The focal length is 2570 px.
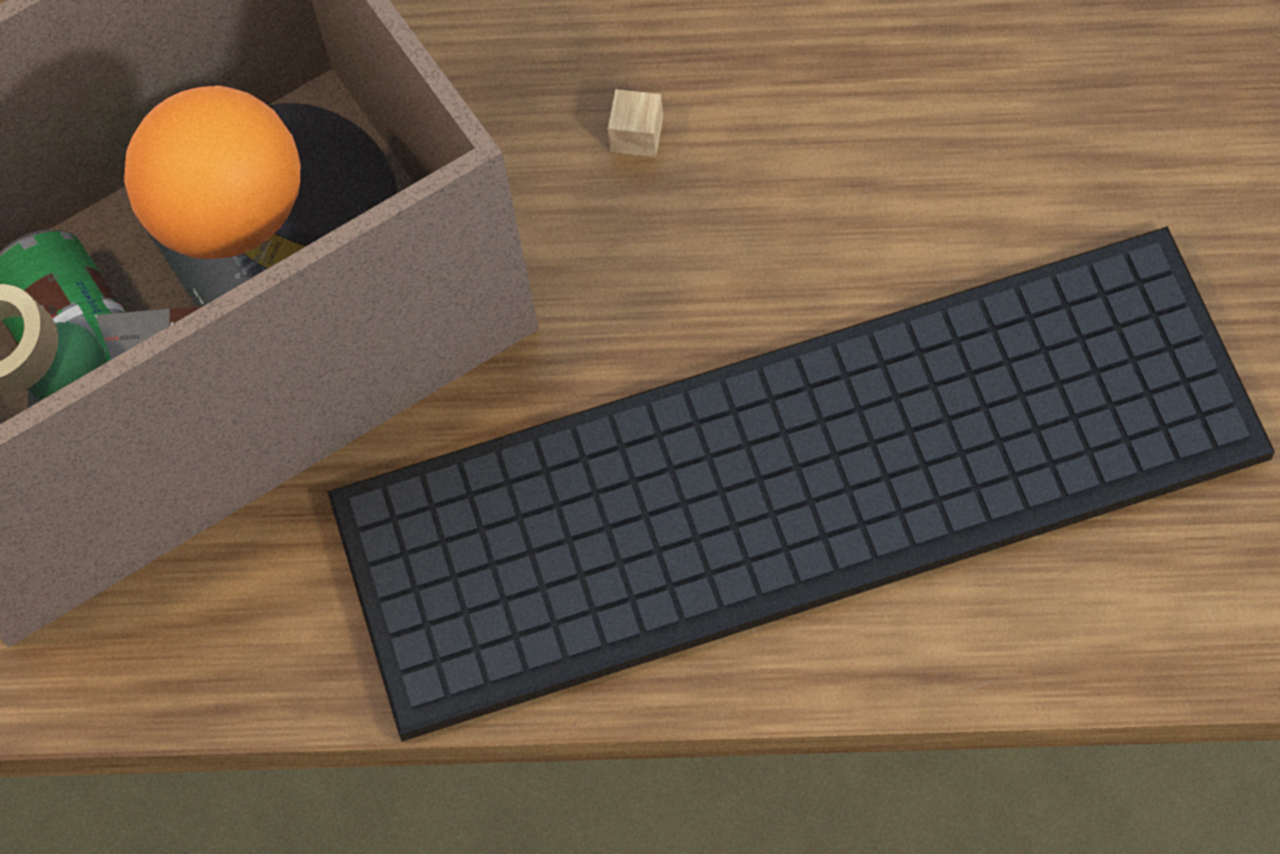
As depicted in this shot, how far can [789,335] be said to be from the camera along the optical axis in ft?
4.179

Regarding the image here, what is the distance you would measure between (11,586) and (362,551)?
0.163 m

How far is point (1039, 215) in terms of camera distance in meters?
1.294

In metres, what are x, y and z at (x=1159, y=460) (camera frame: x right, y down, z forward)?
(0.246, 0.016, 1.215)

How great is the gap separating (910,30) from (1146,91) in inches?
4.97

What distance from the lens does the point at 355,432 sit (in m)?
1.258

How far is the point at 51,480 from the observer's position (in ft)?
3.706

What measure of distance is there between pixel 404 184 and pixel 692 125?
152mm

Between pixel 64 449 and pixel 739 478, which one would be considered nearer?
pixel 64 449

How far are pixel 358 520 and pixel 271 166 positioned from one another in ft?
0.611

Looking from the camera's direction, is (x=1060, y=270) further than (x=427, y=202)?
Yes

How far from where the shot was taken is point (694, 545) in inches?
47.67

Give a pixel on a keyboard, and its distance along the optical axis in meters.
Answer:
[791, 480], 1.222 meters

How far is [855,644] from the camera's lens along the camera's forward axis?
120.3 centimetres

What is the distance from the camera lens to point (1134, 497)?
121.4cm

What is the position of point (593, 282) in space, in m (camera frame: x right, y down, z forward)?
(-0.023, -0.073, 1.293)

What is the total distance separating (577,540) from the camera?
3.987 feet
